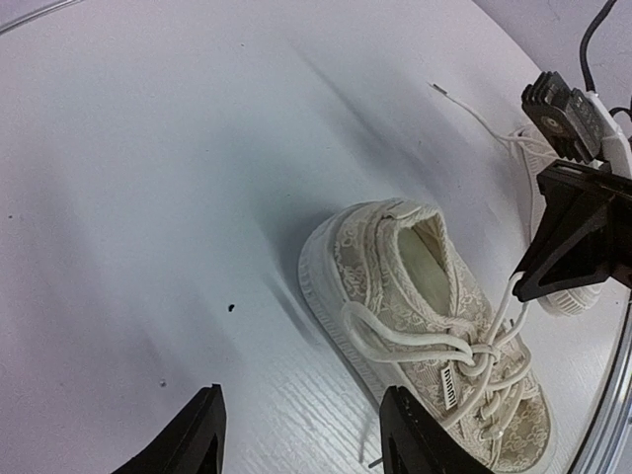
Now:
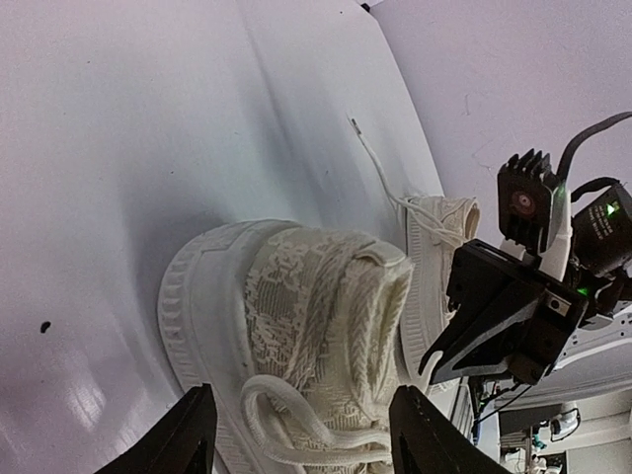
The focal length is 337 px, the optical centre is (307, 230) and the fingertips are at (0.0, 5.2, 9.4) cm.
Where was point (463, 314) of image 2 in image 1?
[541, 234]
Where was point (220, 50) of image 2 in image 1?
[294, 93]
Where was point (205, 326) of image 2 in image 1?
[321, 283]
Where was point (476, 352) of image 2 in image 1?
[559, 266]
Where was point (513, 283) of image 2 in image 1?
[581, 195]
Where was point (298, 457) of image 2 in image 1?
[392, 357]
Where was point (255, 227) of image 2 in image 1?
[339, 215]
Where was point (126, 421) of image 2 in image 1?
[290, 355]
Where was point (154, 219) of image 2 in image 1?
[285, 227]
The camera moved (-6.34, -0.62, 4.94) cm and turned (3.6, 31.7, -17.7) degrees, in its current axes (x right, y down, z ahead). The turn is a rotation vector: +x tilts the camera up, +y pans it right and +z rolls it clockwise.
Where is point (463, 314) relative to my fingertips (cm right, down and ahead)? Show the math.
Same point in image 1: (541, 234)
Lens distortion: too large to triangulate
Depth by eye ≈ 17.9 cm
Right of the camera ≈ 9.2 cm
Down from the camera ≈ 4.9 cm
From the fingertips = (right, down, depth) - fingertips = (9.2, 4.9, 17.9) - (0.0, 5.2, 9.4) = (9.2, -0.3, 8.5) cm
Would closing now pinch that exact spot? no
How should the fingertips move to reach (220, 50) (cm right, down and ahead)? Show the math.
Same point in image 1: (294, 93)
Lens distortion: too large to triangulate
Depth by eye ≈ 19.0 cm
Right of the camera ≈ -5.6 cm
Down from the camera ≈ -11.5 cm
From the fingertips = (right, down, depth) - fingertips = (-5.6, -11.5, 19.0) - (0.0, 5.2, 9.4) = (-5.6, -16.7, 9.6) cm
Would closing now pinch that exact spot? no
